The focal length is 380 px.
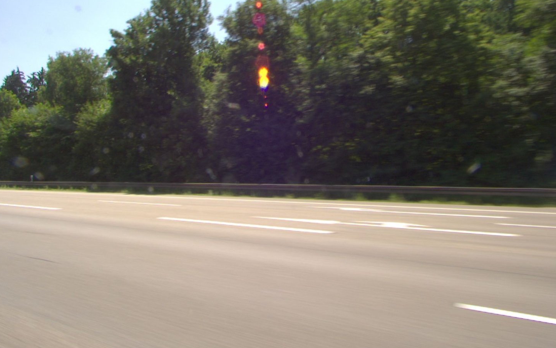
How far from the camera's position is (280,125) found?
27344 mm

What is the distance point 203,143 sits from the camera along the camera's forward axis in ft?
108

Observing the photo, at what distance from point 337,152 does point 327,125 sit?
264 centimetres

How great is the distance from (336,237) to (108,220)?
7.16 meters

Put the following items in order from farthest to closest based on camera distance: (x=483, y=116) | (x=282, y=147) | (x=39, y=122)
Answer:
(x=39, y=122) → (x=282, y=147) → (x=483, y=116)

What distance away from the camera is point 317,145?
26.9 meters

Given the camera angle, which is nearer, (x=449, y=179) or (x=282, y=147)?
(x=449, y=179)

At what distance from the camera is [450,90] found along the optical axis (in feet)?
77.1

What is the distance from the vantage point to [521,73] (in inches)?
838

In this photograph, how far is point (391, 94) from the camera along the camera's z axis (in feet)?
80.2

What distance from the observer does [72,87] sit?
1744 inches

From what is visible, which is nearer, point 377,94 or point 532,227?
point 532,227

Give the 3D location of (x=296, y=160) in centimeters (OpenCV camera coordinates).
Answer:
(133, -96, 2731)

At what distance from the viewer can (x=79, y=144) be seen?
37.5 m

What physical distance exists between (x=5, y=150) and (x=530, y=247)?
52895 mm

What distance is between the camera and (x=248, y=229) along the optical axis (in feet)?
31.9

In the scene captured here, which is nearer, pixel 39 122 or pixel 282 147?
pixel 282 147

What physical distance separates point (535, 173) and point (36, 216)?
22.7 meters

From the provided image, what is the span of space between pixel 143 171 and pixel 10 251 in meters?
30.8

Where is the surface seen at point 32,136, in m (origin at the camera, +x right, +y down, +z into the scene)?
(-29.57, -4.31, 44.62)

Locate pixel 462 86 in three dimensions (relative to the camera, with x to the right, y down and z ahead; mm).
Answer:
(11697, -5383, 24300)

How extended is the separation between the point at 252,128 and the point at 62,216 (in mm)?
18539

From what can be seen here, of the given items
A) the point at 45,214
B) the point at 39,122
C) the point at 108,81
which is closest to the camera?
the point at 45,214
